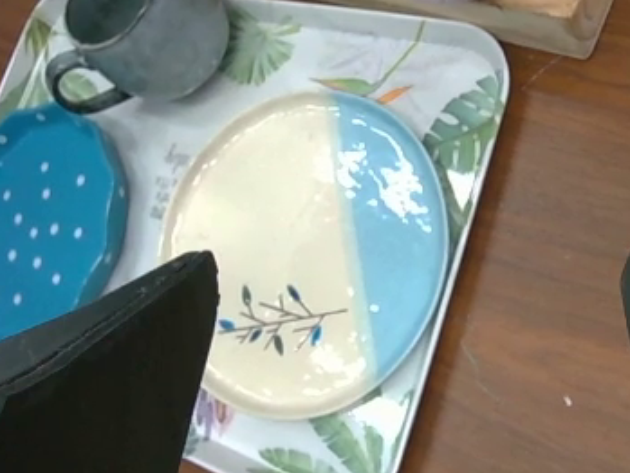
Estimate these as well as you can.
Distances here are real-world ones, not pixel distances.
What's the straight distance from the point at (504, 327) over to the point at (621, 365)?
Approximately 6.7 cm.
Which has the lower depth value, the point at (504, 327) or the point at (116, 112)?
The point at (504, 327).
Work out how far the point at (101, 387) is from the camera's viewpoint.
Approximately 10.5 cm.
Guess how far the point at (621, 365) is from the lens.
Approximately 35.9 cm.
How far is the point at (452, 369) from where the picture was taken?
Approximately 40.7 cm.
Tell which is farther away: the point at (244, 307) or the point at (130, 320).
The point at (244, 307).
